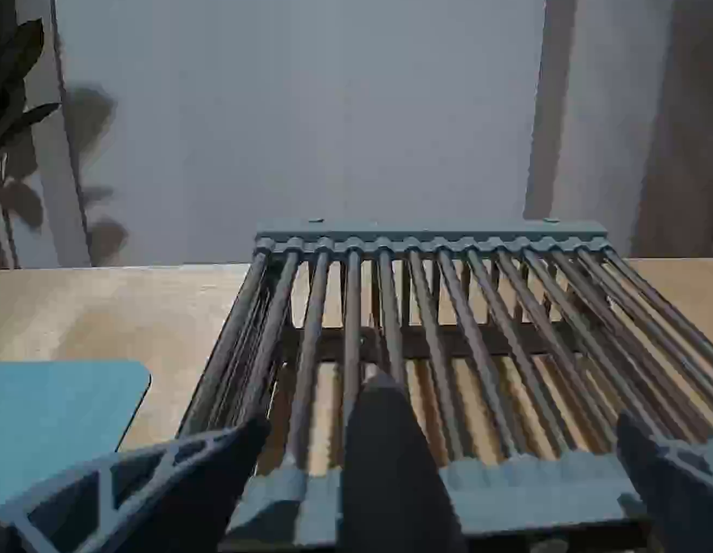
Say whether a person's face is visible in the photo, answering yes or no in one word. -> No
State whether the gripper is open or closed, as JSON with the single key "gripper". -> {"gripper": "open"}
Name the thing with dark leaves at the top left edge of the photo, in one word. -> Plant
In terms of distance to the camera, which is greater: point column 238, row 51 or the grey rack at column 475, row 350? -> point column 238, row 51
